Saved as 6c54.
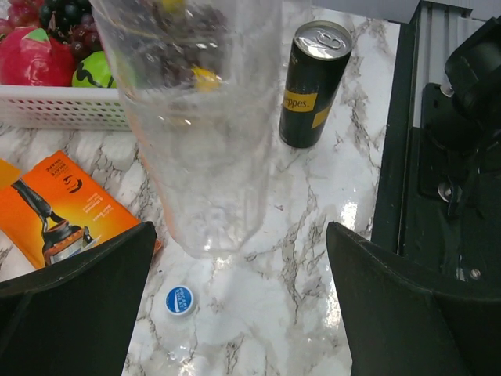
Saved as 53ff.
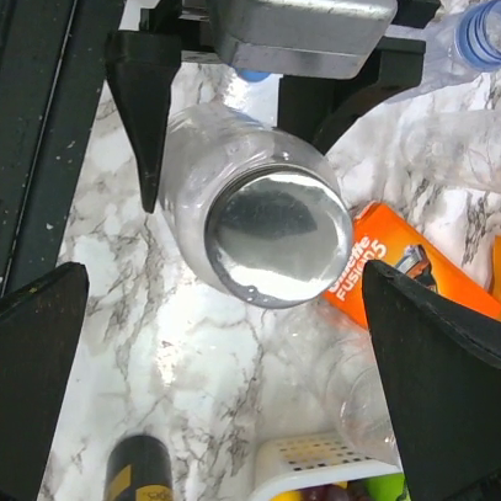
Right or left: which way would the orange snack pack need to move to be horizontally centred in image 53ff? left
